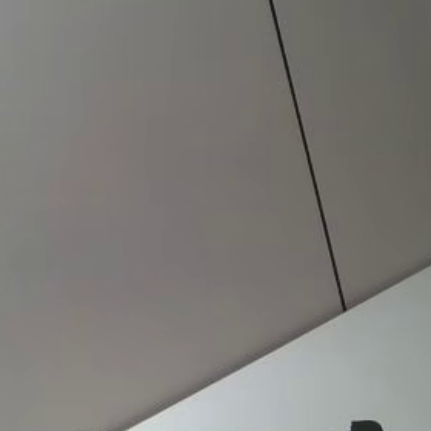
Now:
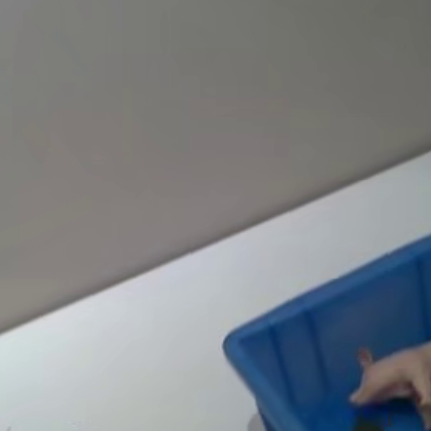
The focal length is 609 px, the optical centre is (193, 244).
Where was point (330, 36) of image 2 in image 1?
[211, 227]
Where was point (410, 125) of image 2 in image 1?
[296, 302]
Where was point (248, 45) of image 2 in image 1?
[132, 242]
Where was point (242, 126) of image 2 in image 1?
[131, 319]
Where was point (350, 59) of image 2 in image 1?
[232, 246]
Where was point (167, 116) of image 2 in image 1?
[52, 316]
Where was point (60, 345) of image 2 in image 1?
out of view
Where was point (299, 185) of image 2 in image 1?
[193, 371]
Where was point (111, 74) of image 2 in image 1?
out of view
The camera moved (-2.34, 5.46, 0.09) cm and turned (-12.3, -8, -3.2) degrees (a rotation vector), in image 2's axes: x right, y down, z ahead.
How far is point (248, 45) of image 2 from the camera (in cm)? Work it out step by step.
Same point in image 1: (132, 242)
Lens distortion: small
Corrected for the turn = (132, 242) rotated by (12.3, 8, 3.2) degrees = (221, 108)
Shift in y = 108 - 45 = 63 px
Pixels from centre = 108 - 244 = -136 px
Depth = (focal length · move down - pixels from centre · move ahead) / shift = (609 · 5.46 - (-136) · 0.09) / 63 = (3325.14 - (-12.24)) / 63 = 3337.38 / 63 = 53.0 cm
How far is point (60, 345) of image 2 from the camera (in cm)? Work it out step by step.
Same point in image 1: out of view, so can't triangulate
Depth by eye ≈ 48.0 cm
